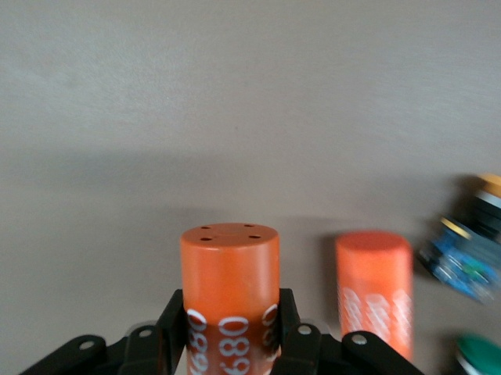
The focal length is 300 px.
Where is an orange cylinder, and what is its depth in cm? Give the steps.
Position in the image: (374, 258)
Edges: (338, 295), (411, 295)
Apparent size = 411 - 338 = 73 px
Actual size ~ 4.7 cm
Distance = focal length * actual size / apparent size = 300 * 4.7 / 73 = 19.3 cm
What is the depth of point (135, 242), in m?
0.241
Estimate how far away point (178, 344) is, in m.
0.134
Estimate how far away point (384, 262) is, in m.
0.187
